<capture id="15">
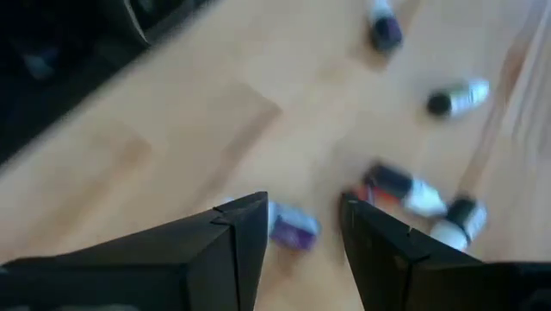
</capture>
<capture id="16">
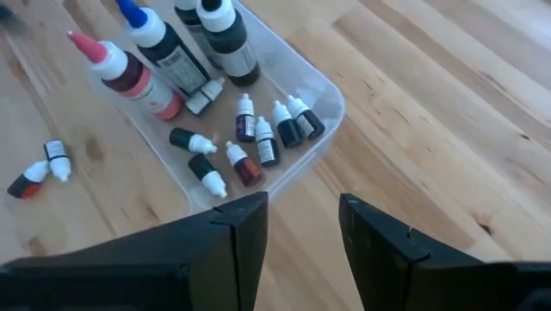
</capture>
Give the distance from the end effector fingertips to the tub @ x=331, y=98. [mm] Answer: about 192 mm
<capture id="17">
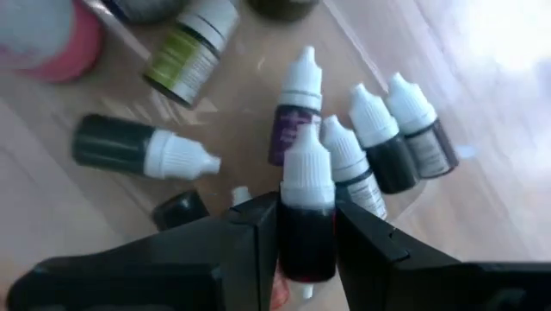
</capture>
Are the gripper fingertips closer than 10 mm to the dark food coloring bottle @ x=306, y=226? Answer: no
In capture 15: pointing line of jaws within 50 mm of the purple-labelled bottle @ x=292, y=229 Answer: yes
